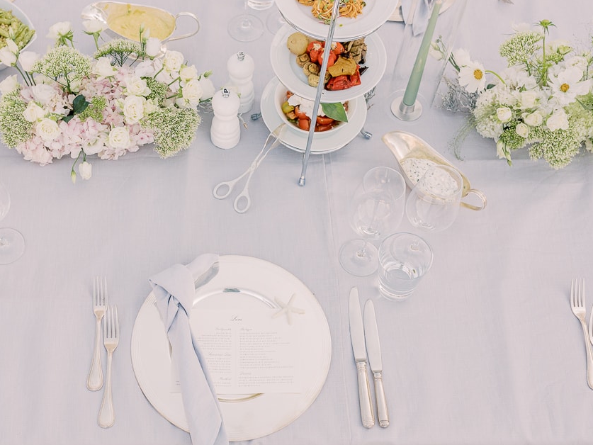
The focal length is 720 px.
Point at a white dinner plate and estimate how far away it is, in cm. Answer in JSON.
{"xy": [247, 297], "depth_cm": 121.8}
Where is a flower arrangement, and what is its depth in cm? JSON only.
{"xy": [95, 101], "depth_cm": 125.8}
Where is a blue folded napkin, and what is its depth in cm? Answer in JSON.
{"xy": [193, 368], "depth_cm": 111.9}
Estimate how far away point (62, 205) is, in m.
1.315
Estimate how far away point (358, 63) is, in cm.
124.6
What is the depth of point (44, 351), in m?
1.188
